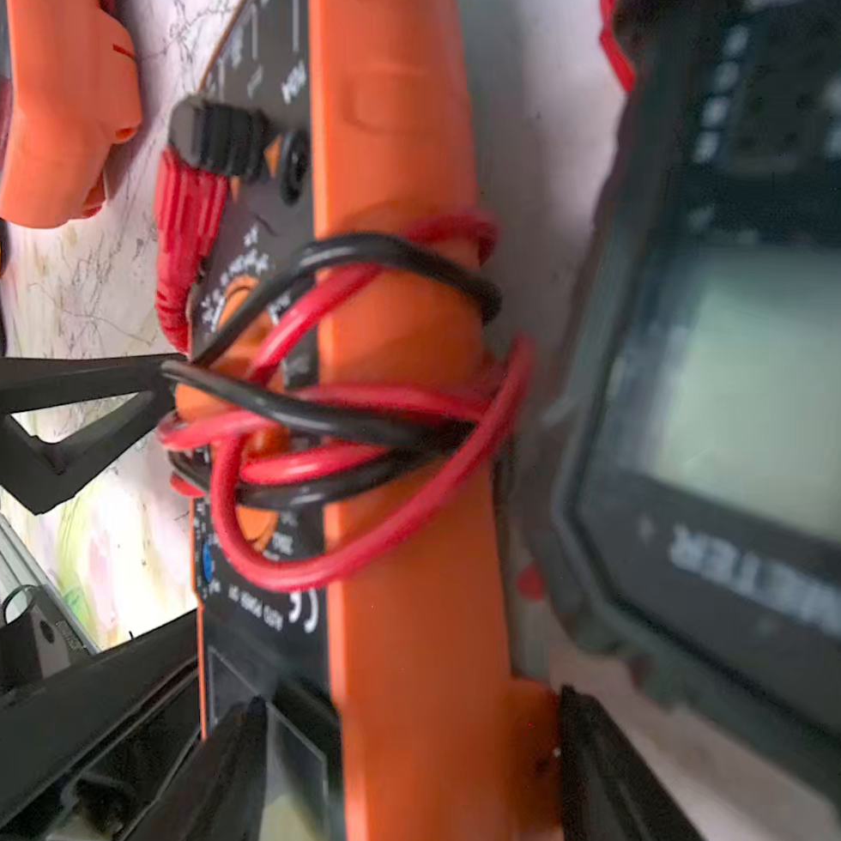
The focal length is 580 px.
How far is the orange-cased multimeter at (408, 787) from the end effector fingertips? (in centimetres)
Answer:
2.6
